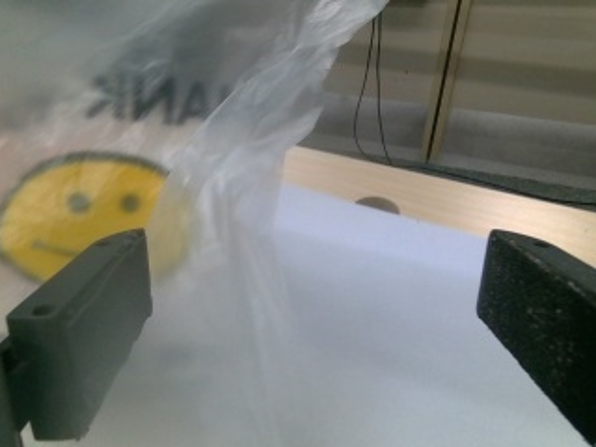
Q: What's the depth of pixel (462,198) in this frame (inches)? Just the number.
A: 17.1
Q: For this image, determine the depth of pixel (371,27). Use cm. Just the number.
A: 133.1
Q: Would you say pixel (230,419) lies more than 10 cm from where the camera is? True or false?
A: true
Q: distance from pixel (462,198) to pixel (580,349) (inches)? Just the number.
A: 15.3
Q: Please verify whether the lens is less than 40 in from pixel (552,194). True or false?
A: false
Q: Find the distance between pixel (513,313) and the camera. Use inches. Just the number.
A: 3.4
